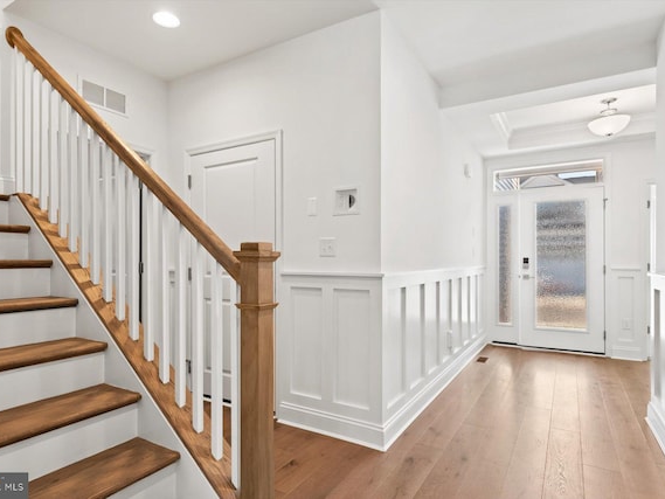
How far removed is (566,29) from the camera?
2836 millimetres

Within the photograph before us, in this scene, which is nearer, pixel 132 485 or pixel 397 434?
pixel 132 485

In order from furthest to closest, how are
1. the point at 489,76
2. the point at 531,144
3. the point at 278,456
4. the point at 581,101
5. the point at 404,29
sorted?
the point at 531,144 > the point at 581,101 > the point at 489,76 > the point at 404,29 > the point at 278,456

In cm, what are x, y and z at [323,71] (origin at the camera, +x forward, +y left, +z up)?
(274, 7, 121)

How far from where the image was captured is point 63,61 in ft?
9.43

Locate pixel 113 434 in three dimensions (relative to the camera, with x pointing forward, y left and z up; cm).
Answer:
(163, 90, -76)

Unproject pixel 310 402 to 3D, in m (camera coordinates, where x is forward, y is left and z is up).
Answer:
(2.74, 0.15, -1.05)

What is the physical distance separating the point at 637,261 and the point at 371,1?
4339 mm

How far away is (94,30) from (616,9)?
350 centimetres

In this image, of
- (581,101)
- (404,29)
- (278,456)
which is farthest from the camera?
(581,101)

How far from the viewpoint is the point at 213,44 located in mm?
2951

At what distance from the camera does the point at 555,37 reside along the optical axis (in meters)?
2.94

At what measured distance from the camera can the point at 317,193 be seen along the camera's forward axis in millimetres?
2766

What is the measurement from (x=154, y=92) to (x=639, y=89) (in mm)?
4454

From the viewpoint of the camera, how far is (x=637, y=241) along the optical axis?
476cm

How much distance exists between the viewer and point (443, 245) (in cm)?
383

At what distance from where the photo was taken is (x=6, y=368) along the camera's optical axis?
149 centimetres

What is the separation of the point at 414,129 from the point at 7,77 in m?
2.81

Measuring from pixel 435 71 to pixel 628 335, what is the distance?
3836 mm

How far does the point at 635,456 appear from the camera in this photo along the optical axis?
7.94 feet

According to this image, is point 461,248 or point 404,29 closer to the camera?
point 404,29

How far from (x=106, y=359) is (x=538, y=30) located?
11.0 ft
